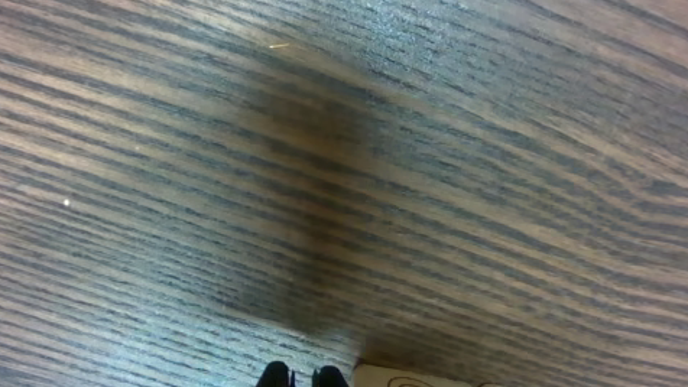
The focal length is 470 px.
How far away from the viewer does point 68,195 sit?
0.10 m

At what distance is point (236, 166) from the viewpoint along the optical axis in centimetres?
10.2

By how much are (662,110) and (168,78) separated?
0.10 m

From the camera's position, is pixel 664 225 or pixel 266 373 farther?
pixel 664 225

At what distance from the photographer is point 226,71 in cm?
9.8

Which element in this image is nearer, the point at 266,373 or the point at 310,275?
the point at 266,373

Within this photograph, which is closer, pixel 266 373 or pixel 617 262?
pixel 266 373

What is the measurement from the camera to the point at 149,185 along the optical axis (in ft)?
0.34

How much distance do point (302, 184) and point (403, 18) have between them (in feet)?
0.13

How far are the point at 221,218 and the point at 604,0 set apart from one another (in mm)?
92

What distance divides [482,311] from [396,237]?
2.8cm

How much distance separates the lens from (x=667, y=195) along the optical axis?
108 millimetres

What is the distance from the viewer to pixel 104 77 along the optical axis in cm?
9.7

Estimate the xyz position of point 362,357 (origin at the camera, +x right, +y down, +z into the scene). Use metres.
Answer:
(0.004, 0.040, 0.112)

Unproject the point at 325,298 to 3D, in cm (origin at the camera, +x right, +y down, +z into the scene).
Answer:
(-0.4, 2.5, 10.9)

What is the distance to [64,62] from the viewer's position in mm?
96

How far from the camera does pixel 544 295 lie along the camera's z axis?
11.1cm

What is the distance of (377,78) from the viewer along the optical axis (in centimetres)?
10.0

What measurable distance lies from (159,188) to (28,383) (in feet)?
0.20

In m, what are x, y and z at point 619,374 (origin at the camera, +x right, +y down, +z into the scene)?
(0.067, 0.045, 0.116)

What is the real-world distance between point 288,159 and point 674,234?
89mm
